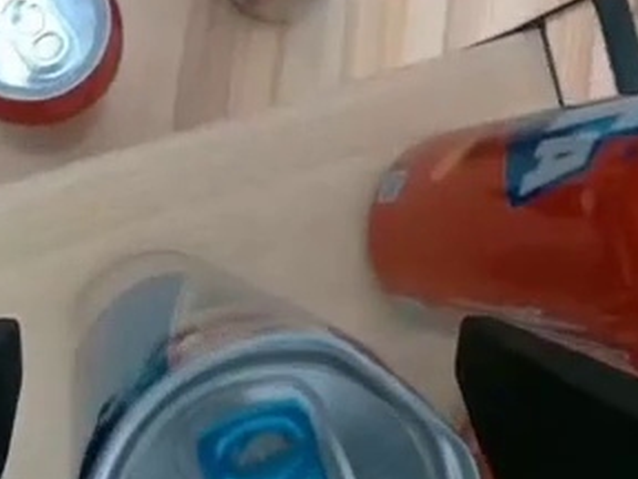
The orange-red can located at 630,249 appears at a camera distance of 13.4 cm.
